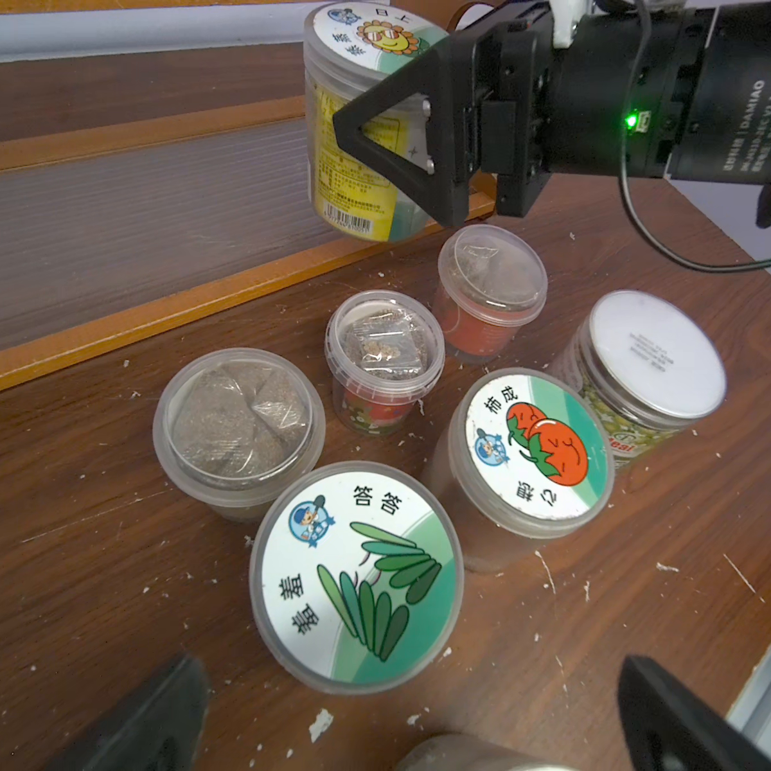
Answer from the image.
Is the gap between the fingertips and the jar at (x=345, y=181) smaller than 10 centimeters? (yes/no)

No.

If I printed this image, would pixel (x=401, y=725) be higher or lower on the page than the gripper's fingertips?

Lower.

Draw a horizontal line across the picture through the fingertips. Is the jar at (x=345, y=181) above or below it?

Above.

